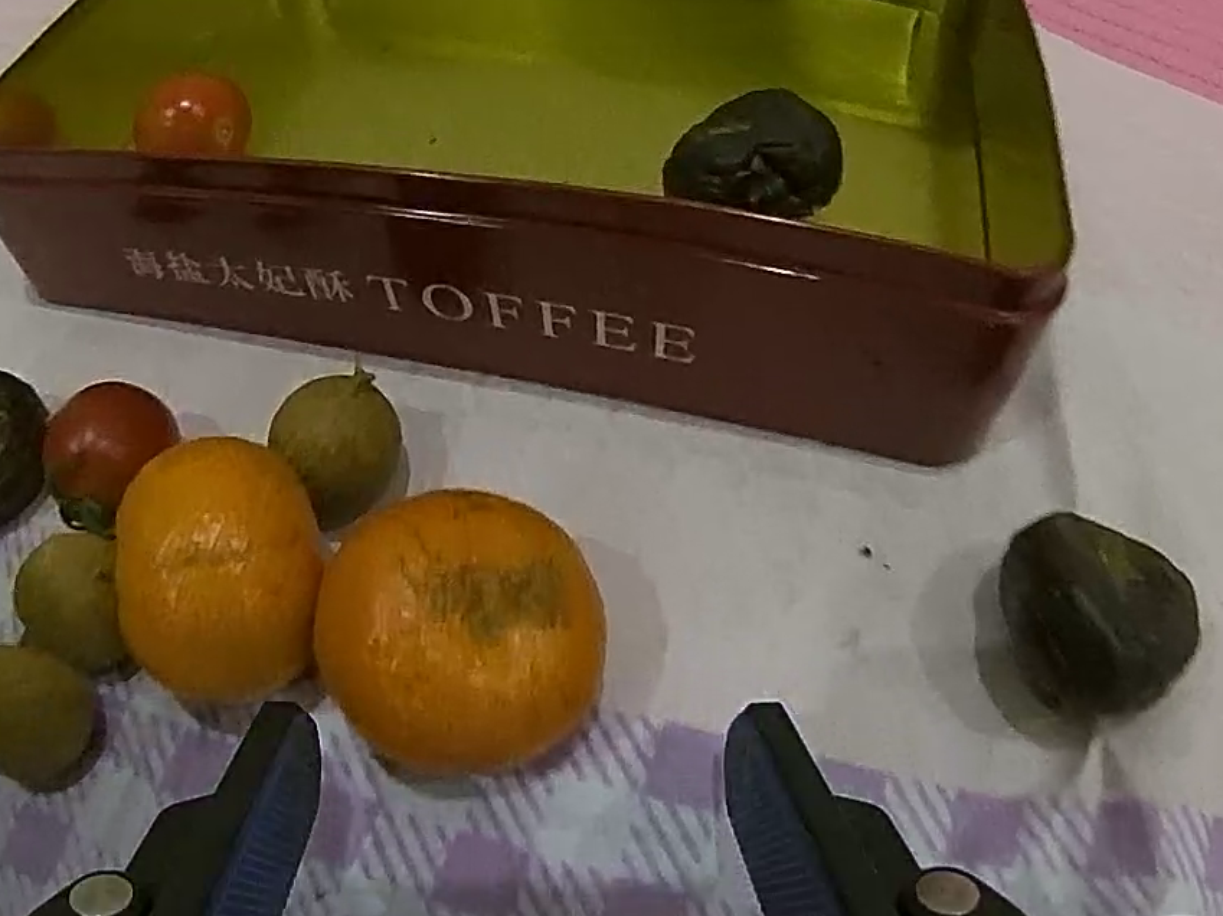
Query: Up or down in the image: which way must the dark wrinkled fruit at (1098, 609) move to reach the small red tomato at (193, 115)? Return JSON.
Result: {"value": "up"}
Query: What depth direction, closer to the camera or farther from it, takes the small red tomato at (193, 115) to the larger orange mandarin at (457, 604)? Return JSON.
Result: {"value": "closer"}
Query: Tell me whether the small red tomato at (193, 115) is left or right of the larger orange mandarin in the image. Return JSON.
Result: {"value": "left"}
